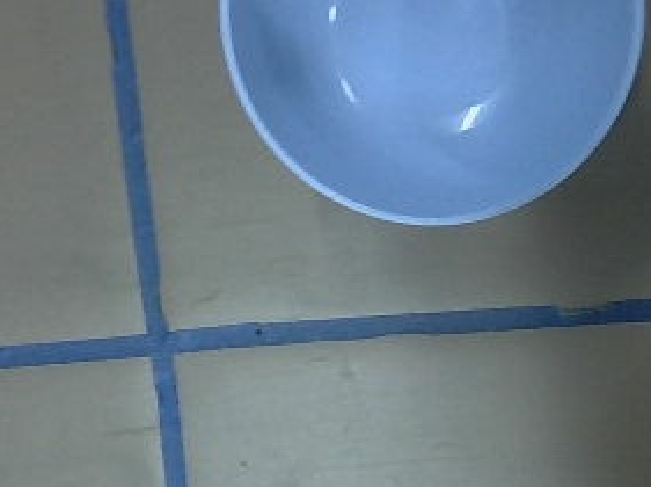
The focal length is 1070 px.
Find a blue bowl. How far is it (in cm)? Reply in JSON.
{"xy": [432, 10], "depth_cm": 43.5}
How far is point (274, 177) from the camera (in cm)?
45.8
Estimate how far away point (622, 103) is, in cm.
41.2
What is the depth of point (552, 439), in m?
0.47
